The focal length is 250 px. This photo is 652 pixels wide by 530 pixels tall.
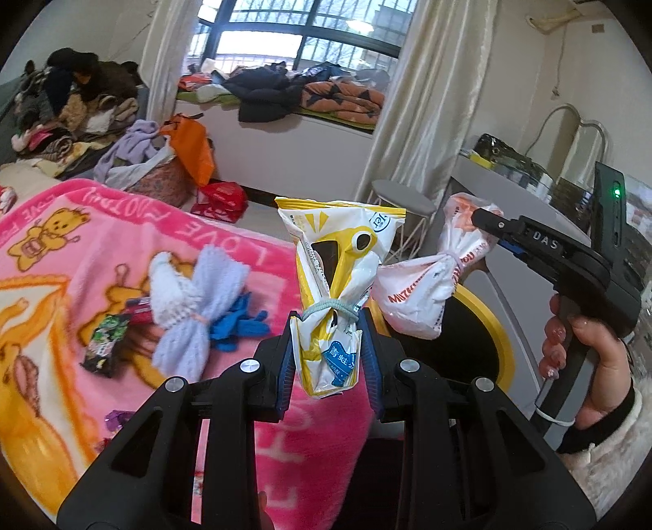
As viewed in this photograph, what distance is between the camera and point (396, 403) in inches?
2.50

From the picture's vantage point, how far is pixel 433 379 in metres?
0.07

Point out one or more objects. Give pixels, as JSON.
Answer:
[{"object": "dark snack wrapper", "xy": [104, 343]}, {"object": "pink blanket", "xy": [73, 261]}]

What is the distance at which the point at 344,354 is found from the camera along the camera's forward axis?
10.5 cm

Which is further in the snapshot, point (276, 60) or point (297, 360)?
point (276, 60)

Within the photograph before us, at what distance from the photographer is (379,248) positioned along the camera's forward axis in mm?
115

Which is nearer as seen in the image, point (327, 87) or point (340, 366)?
point (340, 366)

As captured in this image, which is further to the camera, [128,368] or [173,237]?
[173,237]

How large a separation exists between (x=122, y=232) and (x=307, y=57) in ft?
7.08

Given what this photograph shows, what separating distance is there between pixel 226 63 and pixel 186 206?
5.108 ft

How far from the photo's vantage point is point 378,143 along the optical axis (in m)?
1.15

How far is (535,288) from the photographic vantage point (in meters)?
0.51

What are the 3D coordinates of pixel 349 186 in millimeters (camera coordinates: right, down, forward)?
(147, -451, 1506)

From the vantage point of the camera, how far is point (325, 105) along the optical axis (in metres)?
1.25

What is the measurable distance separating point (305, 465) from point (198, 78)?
2.12 metres

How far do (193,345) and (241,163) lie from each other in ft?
5.12

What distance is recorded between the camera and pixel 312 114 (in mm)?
1293

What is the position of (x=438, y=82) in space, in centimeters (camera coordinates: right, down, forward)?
(60.1, -94.5, 100.0)
